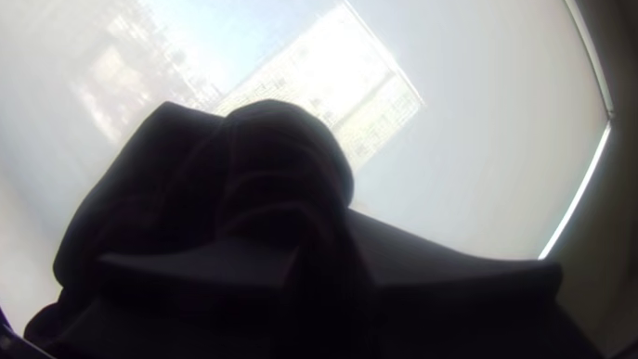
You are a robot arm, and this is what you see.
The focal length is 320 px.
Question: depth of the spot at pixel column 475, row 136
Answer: 478 mm.

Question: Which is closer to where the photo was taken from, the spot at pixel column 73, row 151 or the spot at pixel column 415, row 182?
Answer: The spot at pixel column 73, row 151.

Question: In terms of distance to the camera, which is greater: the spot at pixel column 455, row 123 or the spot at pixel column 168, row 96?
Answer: The spot at pixel column 455, row 123.

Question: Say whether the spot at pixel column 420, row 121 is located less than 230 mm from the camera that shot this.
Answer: Nope.

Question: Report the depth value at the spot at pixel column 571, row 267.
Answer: 662 mm.

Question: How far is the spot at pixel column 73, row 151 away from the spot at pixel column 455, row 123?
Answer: 548 mm.

